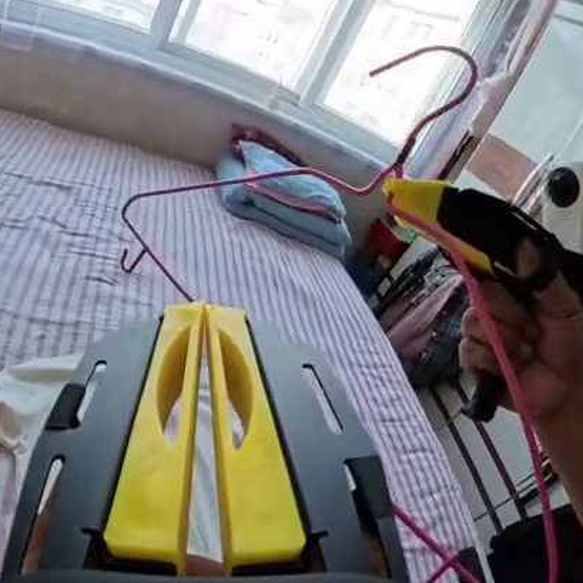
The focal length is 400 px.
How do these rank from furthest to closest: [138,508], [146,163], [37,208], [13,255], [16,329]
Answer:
[146,163]
[37,208]
[13,255]
[16,329]
[138,508]

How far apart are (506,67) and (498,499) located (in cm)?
199.6

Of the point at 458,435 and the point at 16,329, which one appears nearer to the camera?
the point at 16,329

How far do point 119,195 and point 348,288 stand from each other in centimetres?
83.9

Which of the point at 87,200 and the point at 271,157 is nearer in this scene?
the point at 87,200

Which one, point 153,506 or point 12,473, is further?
point 12,473

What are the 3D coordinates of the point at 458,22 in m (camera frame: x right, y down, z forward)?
(0.998, -1.451, 1.888)

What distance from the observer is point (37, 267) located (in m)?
0.742

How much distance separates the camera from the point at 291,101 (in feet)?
6.052

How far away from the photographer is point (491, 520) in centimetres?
127.6

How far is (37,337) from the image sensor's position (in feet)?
2.055

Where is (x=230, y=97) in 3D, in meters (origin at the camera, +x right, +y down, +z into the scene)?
(-0.224, -0.808, 1.555)

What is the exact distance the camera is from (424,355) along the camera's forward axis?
157.1 centimetres

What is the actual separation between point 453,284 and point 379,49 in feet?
4.112

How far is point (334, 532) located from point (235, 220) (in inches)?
54.46

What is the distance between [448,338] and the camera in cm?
153.5

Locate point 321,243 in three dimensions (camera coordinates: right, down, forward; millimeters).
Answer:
(121, -191, 1597)

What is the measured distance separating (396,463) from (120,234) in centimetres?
89.7

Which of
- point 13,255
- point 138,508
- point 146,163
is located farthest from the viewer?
point 146,163

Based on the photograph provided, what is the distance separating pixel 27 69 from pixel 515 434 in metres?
2.281

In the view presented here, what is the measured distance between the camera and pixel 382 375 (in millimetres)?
1142

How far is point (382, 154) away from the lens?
2.125 meters

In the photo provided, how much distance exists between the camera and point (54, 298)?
713mm
